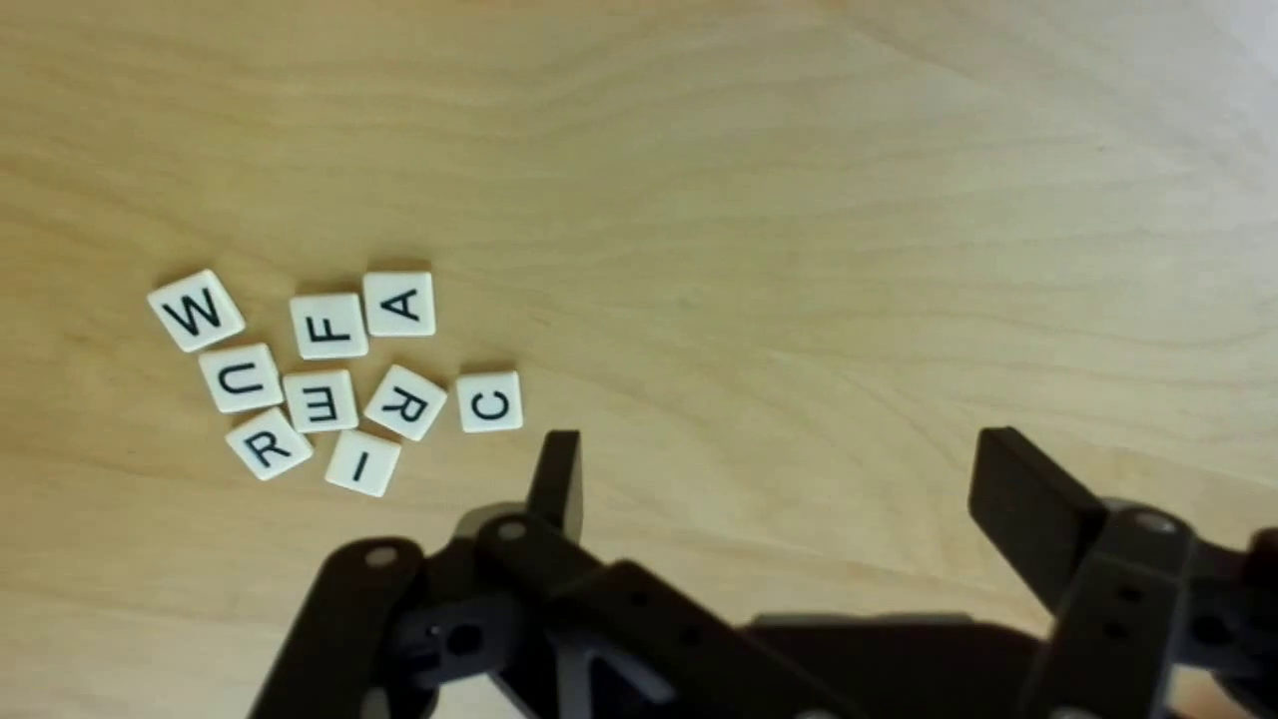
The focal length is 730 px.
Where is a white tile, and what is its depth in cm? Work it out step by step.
Position in the image: (193, 306)
Edge pixels: (166, 329), (228, 292)
Size in the image = sqrt((228 - 166)^2 + (329 - 292)^2) = 72 px
Physical size: about 2.0 cm
Depth = focal length * physical size / size in the image = 730 * 2.0 / 72 = 20.3 cm
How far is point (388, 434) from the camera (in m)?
0.231
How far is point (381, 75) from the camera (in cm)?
19.3
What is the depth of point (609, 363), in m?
0.233
